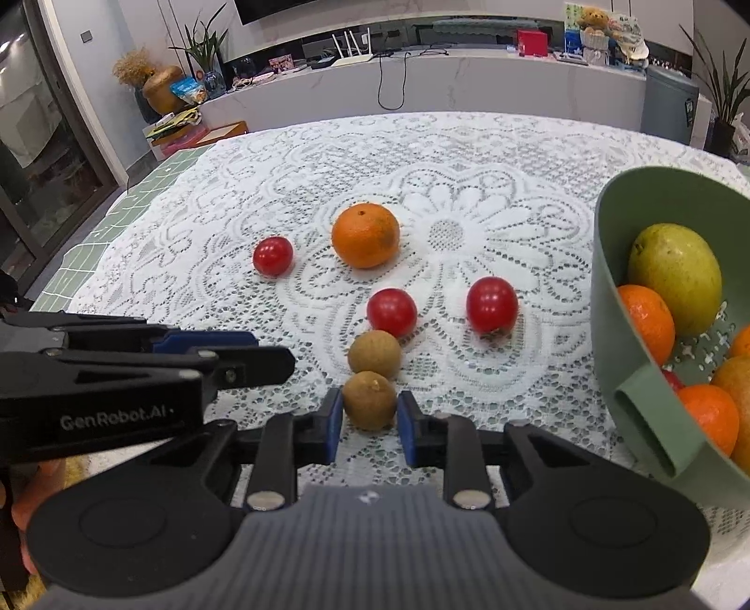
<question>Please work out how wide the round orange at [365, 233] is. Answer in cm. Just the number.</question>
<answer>4.6</answer>
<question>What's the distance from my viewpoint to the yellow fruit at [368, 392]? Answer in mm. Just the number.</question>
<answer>152</answer>
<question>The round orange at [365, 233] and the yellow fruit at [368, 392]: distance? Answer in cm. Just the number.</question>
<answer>11.5</answer>
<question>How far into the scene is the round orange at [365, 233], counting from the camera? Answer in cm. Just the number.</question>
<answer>22.7</answer>
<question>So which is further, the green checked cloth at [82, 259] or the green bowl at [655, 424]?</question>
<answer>green checked cloth</answer>
